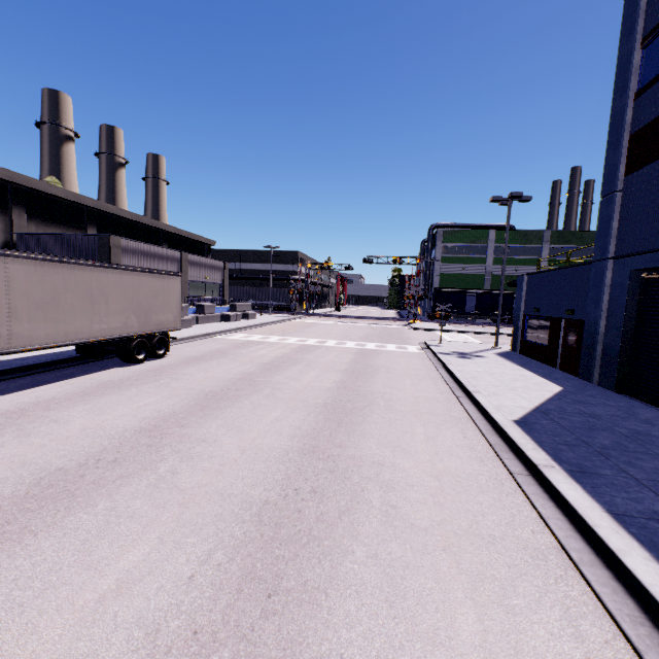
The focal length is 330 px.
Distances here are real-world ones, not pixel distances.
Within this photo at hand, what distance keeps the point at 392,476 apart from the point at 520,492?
2.16 metres

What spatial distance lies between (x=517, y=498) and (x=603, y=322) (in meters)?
11.1

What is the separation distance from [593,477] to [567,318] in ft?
40.1

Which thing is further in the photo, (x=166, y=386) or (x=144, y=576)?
(x=166, y=386)

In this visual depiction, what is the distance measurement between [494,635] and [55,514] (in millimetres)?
5600

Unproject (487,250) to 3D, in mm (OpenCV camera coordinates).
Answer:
(25393, -12655, 52938)

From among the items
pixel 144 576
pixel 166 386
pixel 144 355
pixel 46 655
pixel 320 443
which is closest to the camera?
pixel 46 655

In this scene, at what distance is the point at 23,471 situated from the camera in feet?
18.4

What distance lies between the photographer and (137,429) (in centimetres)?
744

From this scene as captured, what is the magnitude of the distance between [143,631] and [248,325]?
2795 cm

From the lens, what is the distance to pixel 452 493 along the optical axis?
5531mm

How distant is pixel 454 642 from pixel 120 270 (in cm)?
1415

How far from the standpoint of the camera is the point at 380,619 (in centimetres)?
329

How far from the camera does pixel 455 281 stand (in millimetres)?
54375

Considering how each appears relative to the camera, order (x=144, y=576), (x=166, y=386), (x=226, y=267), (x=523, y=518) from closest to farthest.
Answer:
1. (x=144, y=576)
2. (x=523, y=518)
3. (x=166, y=386)
4. (x=226, y=267)

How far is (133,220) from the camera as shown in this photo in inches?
1355

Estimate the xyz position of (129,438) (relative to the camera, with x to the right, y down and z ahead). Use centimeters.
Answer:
(-426, 231, 701)

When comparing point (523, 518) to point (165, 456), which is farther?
point (165, 456)

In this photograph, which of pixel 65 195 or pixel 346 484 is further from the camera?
pixel 65 195

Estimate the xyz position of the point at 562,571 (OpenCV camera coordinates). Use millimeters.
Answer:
(2828, 2941, 3996)

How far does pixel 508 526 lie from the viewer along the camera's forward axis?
4.77 metres

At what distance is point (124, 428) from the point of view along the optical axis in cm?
746

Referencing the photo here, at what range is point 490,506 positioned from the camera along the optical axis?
5.24 m
